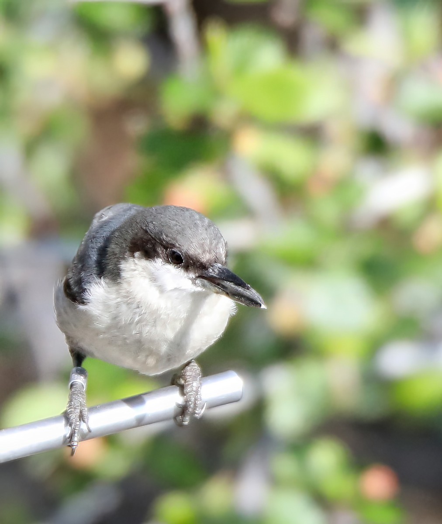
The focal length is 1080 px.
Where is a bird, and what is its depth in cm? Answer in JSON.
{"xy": [146, 299], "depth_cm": 23.5}
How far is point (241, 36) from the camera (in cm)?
34.0
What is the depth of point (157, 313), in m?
0.235
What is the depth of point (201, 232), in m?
0.229
